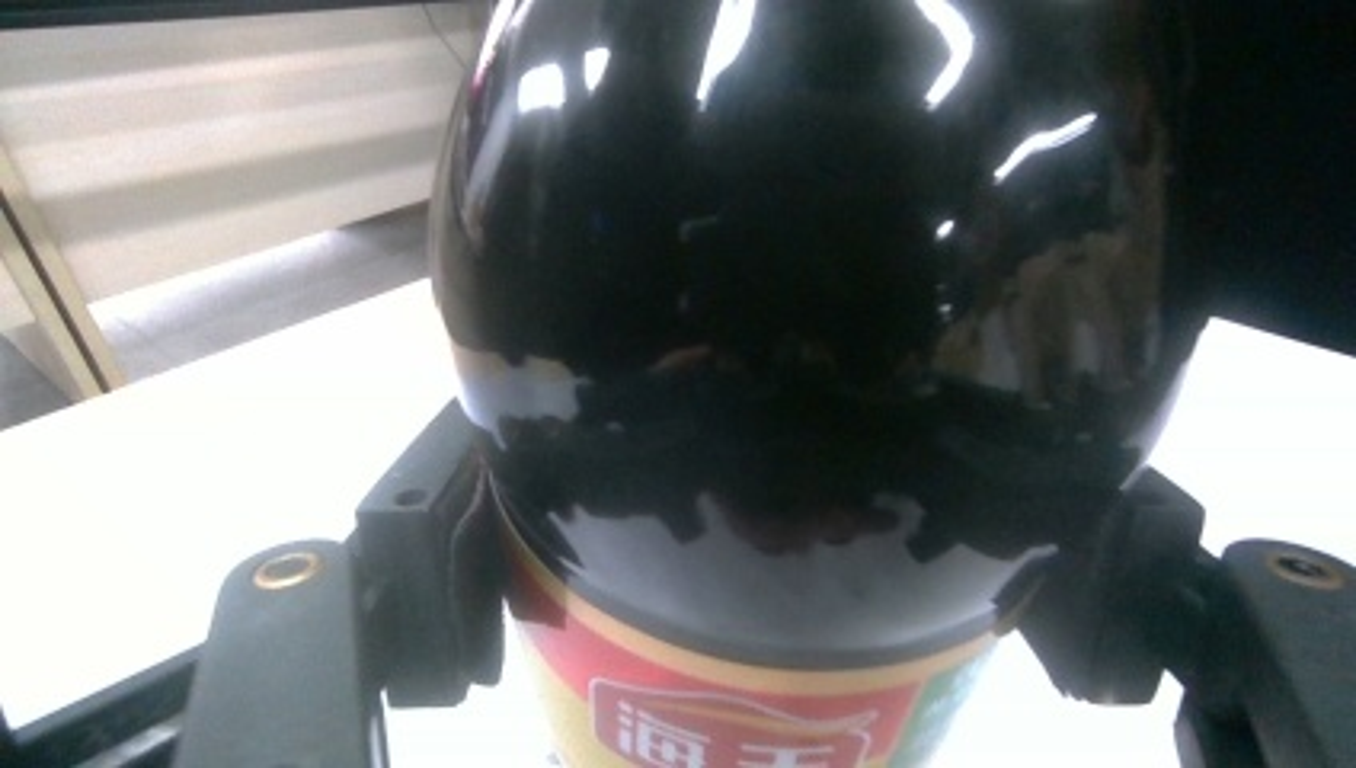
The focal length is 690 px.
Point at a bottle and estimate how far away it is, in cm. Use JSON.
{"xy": [817, 273], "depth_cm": 4.6}
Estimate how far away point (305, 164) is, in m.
1.331
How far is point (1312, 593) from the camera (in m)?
0.062
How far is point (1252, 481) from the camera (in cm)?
28.1
